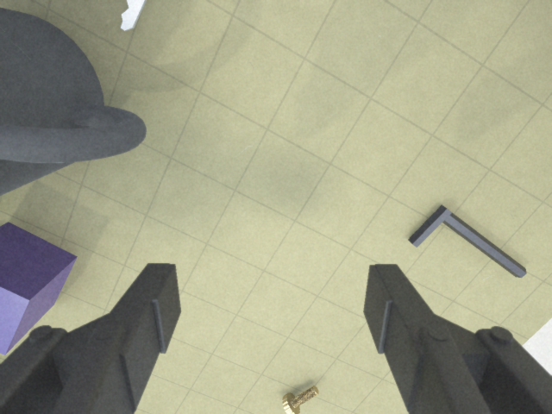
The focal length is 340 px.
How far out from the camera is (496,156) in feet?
0.57

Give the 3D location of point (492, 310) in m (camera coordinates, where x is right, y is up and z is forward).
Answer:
(0.133, -0.063, 0.210)

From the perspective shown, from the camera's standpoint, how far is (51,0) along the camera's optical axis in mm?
151

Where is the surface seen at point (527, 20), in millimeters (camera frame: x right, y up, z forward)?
(111, 83, 151)

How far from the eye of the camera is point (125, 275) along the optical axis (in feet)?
0.67

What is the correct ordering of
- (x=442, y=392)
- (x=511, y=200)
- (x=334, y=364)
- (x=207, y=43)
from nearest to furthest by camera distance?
(x=442, y=392) < (x=207, y=43) < (x=511, y=200) < (x=334, y=364)

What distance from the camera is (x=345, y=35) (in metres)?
0.15

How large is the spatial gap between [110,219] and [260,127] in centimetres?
9.9

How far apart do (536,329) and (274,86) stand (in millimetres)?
219

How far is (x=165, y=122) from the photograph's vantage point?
0.559ft

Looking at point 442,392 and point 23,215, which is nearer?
point 442,392

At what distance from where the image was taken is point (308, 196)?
0.18 metres

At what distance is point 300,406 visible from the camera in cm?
24.3

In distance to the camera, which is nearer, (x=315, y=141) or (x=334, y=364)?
(x=315, y=141)

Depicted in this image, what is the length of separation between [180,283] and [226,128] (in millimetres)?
98

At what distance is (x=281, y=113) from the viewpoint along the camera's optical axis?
168mm

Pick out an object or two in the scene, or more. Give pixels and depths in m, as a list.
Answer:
- block (28, 281): 0.169 m
- bolt (295, 401): 0.229 m
- hex key (468, 236): 0.184 m

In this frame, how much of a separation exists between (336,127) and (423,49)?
2.01 inches
